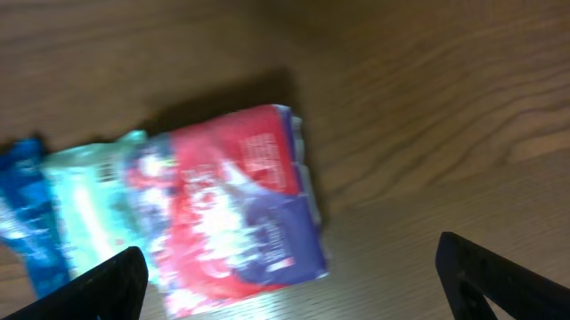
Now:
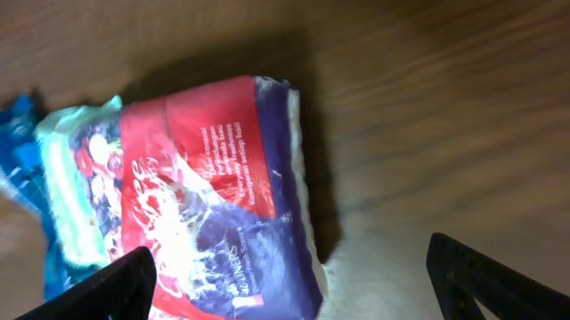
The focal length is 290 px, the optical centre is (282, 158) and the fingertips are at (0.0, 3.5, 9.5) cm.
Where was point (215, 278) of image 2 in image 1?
[259, 248]
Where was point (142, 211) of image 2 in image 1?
[191, 209]
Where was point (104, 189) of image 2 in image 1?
[156, 198]
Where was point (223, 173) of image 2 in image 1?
[260, 168]
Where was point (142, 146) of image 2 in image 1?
[192, 158]
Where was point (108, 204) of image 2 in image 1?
[156, 213]
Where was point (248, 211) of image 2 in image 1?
[279, 192]
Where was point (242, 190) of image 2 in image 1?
[274, 178]
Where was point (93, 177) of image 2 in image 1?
[144, 190]
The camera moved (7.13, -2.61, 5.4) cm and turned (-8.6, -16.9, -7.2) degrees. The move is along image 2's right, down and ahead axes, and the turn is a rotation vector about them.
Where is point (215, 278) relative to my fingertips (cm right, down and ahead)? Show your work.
Match in image 1: (259, 248)
Lens distortion: small
Corrected for the turn = (259, 248) rotated by (8.6, 16.9, 7.2) degrees = (336, 205)
Disparity in x = 336 - 215 = 121 px
Pixels from centre = 336 - 282 = 54 px
Depth = (focal length * move right - pixels from centre * move ahead) / disparity = (290 * 7.13 - 54 * 5.4) / 121 = (2067.7 - 291.6) / 121 = 1776.1 / 121 = 14.7 cm
Right of the camera = (x - centre x) * depth / focal length = (215 - 282) * 14.7 / 290 = -3.4 cm
Down from the camera = (y - centre y) * depth / focal length = (278 - 158) * 14.7 / 290 = 6.1 cm
From the fingertips = (right, down, depth) - fingertips = (-3.4, 6.1, 14.7) - (0.0, 3.5, 9.5) = (-3.4, 2.6, 5.2) cm
Would the fingertips close on that exact spot? no
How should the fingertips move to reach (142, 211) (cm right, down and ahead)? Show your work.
Match in image 1: (191, 209)
Lens distortion: small
Corrected for the turn = (191, 209) rotated by (8.6, 16.9, 7.2) degrees = (277, 158)
Disparity in x = 277 - 142 = 135 px
Pixels from centre = 277 - 282 = -5 px
Depth = (focal length * move right - pixels from centre * move ahead) / disparity = (290 * 7.13 - (-5) * 5.4) / 135 = (2067.7 - (-27)) / 135 = 2094.7 / 135 = 15.5 cm
Right of the camera = (x - centre x) * depth / focal length = (142 - 282) * 15.5 / 290 = -7.5 cm
Down from the camera = (y - centre y) * depth / focal length = (211 - 158) * 15.5 / 290 = 2.8 cm
From the fingertips = (right, down, depth) - fingertips = (-7.5, 2.8, 15.5) - (0.0, 3.5, 9.5) = (-7.5, -0.7, 6.0) cm
Would the fingertips close on that exact spot? no
